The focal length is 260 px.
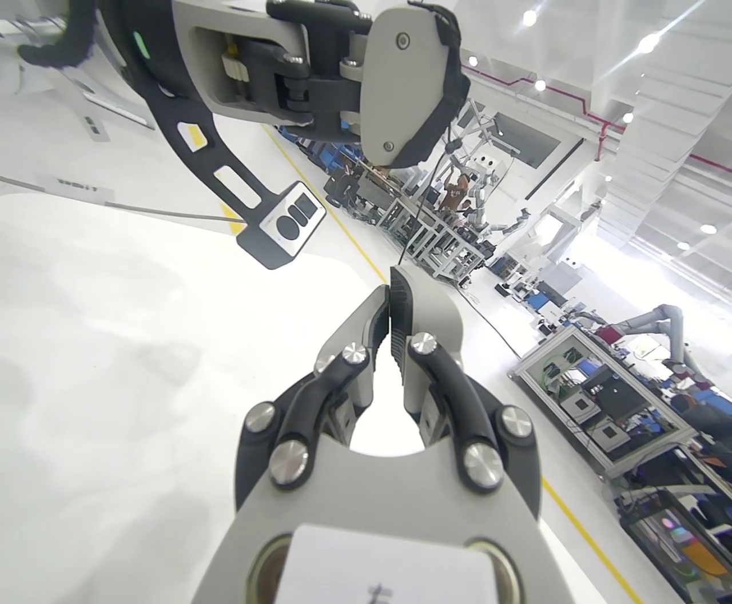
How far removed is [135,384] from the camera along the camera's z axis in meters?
0.243

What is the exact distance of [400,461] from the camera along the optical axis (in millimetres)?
60

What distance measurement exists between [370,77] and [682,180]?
659.9 cm

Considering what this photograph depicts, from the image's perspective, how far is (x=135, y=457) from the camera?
20.8 centimetres

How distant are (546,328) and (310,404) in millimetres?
6691

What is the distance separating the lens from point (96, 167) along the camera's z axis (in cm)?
138.7

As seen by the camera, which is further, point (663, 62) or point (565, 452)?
point (663, 62)

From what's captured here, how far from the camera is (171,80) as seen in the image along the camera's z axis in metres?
0.135

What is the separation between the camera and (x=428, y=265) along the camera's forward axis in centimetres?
441.9

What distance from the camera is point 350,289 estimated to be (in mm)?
685

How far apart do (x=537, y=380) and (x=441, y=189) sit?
10.666 ft

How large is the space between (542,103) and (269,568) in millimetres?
7828

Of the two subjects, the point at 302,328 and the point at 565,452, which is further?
the point at 565,452

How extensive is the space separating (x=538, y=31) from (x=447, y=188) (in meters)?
3.407

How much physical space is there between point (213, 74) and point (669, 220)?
7491 mm

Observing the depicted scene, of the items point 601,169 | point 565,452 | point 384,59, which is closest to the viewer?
point 384,59

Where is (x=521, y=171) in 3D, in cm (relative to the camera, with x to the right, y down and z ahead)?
(329.6, -273.7, 627.9)

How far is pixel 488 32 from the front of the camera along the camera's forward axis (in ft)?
17.519

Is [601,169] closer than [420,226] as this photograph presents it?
No

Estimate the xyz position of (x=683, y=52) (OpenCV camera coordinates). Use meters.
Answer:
(3.271, -2.545, 2.776)

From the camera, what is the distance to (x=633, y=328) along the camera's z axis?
2918mm

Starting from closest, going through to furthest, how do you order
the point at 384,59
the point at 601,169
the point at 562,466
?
the point at 384,59 < the point at 562,466 < the point at 601,169

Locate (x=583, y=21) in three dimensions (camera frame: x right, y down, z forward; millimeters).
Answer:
(2943, -3941, 3829)
